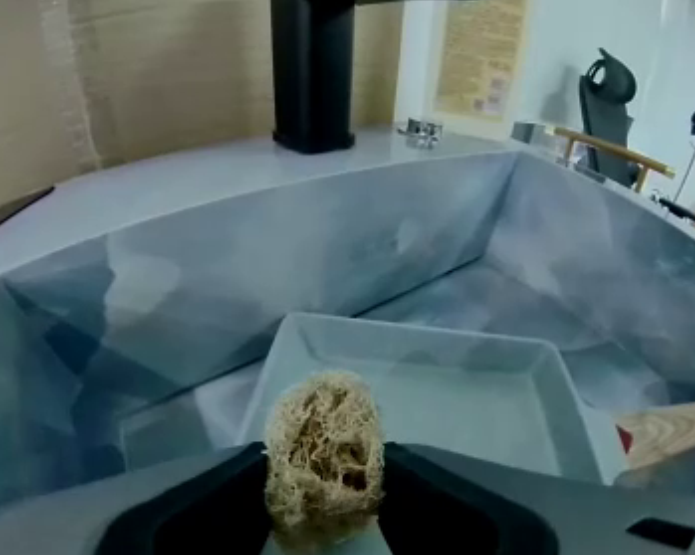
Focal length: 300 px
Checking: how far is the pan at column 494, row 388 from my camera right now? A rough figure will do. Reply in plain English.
Depth: 205 mm.
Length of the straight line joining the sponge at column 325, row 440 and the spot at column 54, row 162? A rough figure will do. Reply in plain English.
Just about 275 mm.
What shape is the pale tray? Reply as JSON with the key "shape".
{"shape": "rectangular"}
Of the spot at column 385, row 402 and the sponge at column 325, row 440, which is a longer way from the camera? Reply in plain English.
The spot at column 385, row 402.
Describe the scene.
A black gripper holds a tan, fibrous loofah-like sponge above a basin with a blue-grey patterned surface. A pale rectangular tray lies in the basin, with a piece of wood-grained material at the right. Behind the basin are a black post, brown cardboard and a dark chair.
